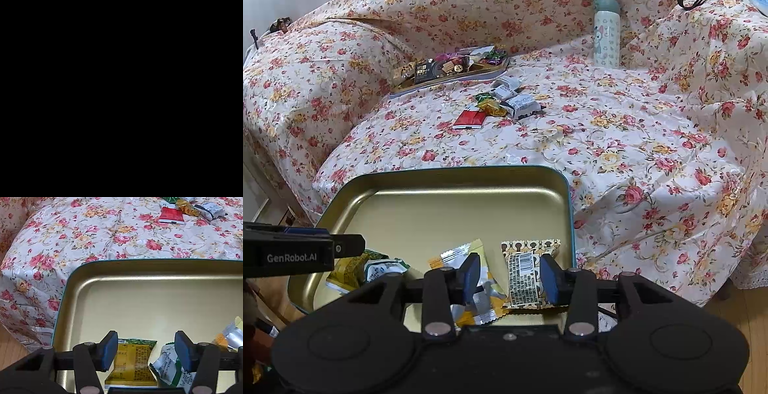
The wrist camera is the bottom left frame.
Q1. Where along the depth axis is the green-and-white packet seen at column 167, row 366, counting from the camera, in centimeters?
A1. 18.6cm

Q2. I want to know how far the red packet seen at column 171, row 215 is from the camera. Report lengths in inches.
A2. 13.0in

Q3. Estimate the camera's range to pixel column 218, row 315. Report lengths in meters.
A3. 0.232m

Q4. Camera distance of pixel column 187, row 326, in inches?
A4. 9.1in

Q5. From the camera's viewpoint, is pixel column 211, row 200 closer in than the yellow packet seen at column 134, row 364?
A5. no

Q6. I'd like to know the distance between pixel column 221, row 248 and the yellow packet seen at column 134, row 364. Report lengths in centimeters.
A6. 22.9cm

